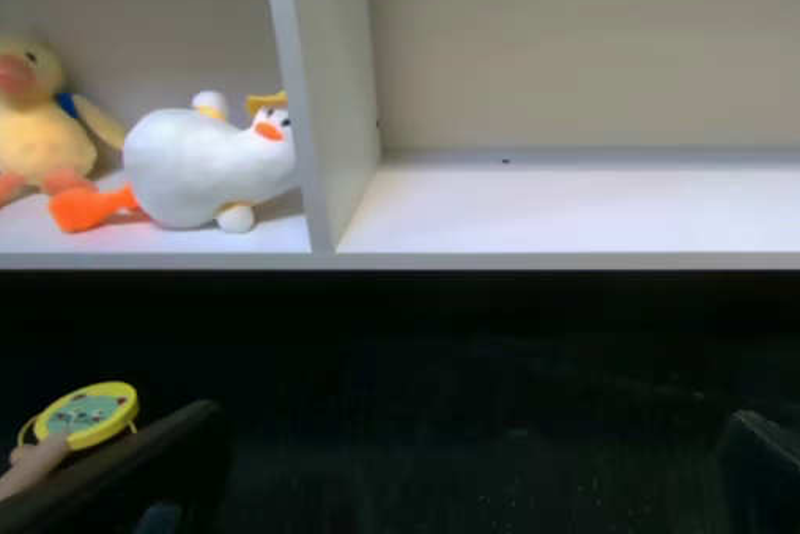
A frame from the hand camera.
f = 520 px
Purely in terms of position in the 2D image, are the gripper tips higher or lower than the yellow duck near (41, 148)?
lower
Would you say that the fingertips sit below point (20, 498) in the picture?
no
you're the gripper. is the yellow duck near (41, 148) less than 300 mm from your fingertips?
no
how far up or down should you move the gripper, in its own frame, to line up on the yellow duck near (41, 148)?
down by 37 mm
